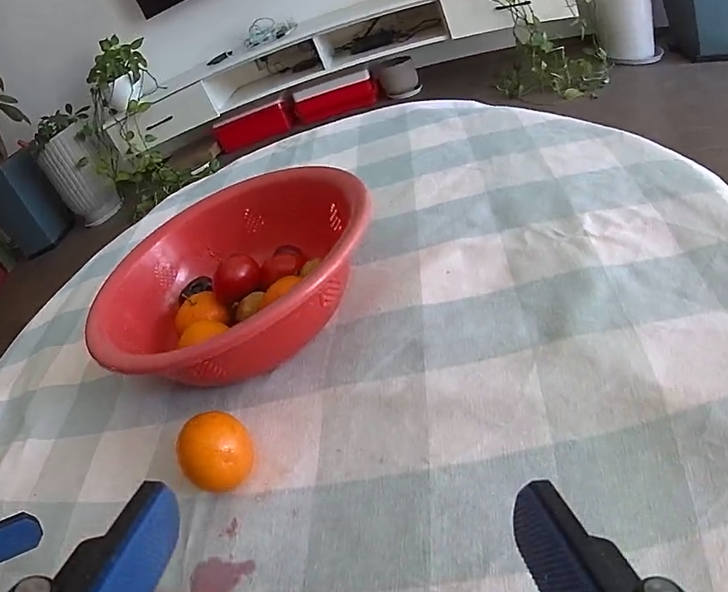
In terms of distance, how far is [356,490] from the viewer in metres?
0.210

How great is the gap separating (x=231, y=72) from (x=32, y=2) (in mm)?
1150

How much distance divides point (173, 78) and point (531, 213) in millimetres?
2296

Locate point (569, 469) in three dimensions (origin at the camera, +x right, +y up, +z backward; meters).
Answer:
(0.084, -0.068, -0.183)

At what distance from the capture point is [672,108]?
4.533ft

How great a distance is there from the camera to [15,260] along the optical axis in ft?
8.032

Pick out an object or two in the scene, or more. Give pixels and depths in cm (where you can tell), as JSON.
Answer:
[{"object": "loose orange", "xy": [215, 450], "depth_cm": 21.6}, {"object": "low TV shelf", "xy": [343, 35]}, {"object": "red perforated bowl", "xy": [211, 358], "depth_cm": 24.4}]

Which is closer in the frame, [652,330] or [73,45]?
[652,330]

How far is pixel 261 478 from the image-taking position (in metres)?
0.232

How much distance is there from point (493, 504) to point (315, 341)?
0.148 meters

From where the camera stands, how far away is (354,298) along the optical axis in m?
0.315

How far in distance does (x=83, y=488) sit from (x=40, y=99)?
2642mm

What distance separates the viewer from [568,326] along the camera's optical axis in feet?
0.786

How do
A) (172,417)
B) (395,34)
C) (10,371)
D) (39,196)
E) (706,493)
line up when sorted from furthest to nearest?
(39,196), (395,34), (10,371), (172,417), (706,493)

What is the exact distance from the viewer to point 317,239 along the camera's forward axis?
1.168ft

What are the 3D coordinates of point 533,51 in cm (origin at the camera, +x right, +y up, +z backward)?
(64.0, 93.7, -169.4)

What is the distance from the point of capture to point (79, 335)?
40.5 cm

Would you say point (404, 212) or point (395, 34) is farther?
point (395, 34)
